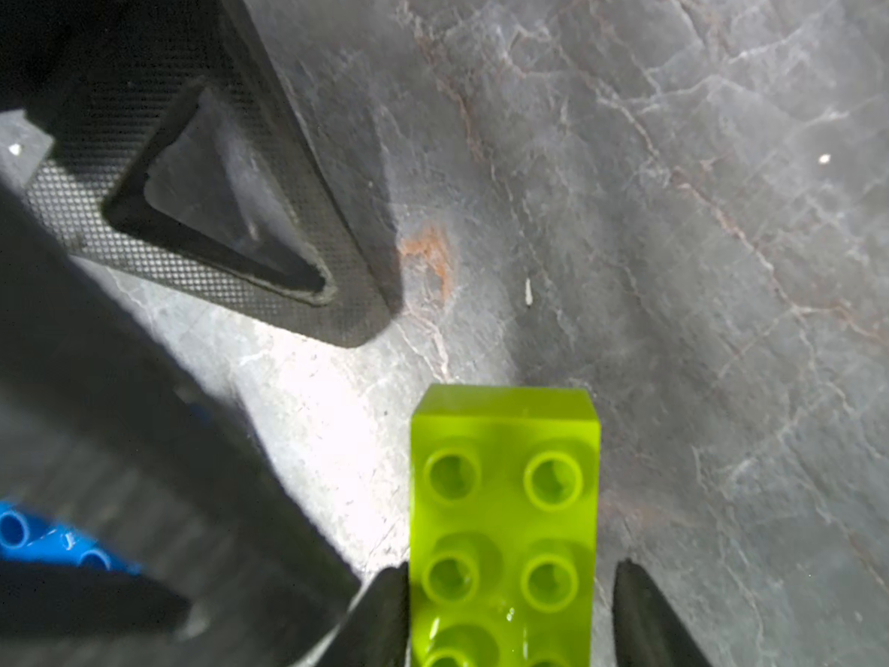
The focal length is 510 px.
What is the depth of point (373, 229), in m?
0.13
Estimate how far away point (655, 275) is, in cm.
11.9
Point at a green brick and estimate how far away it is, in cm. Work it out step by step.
Location: (503, 446)
Edges: (409, 569), (593, 571)
Size in pixels = √((593 − 409)² + (571 − 569)²) = 184 px
Real size ≈ 3.1 cm
Depth = focal length × real size / size in pixels = 510 × 3.1 / 184 = 8.6 cm
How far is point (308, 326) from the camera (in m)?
0.12
